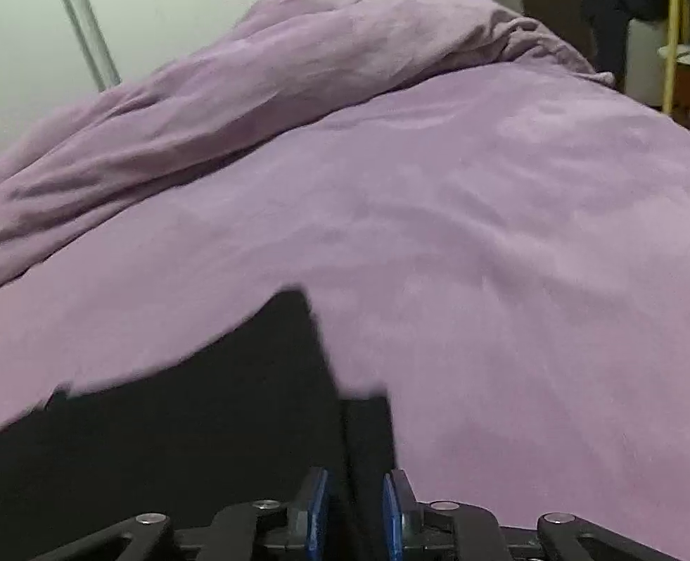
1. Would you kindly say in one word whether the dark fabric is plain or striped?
Plain
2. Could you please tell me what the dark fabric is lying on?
The dark fabric is lying on a light purple cloth surface.
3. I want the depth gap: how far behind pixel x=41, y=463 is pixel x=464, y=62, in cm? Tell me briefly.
Just about 50.8 centimeters.
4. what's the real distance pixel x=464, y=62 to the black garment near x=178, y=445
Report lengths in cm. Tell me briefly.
Approximately 69.9 centimeters.
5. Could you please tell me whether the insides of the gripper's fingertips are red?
No, they are blue.
